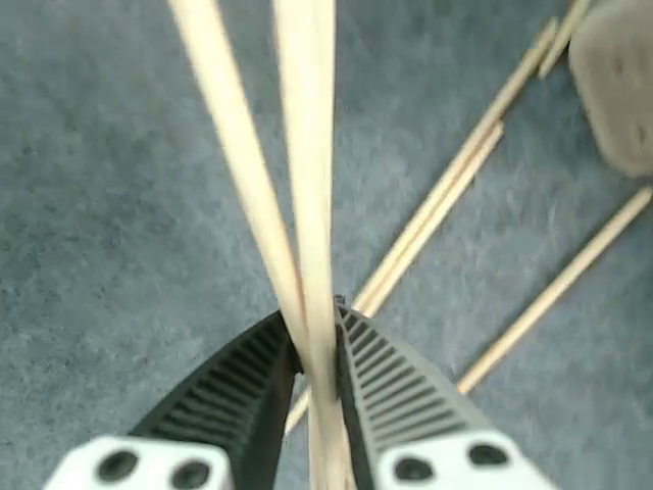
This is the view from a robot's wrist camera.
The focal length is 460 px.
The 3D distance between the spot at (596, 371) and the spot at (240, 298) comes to 18.3 cm.
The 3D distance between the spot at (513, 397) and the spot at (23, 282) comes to 28.6 cm.
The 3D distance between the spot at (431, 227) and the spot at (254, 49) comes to 12.3 cm.
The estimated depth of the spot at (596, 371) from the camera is 22.4 cm.
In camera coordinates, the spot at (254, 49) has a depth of 22.8 cm.
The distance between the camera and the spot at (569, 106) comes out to 20.6 cm.
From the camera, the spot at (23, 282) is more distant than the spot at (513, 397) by 4.5 cm.
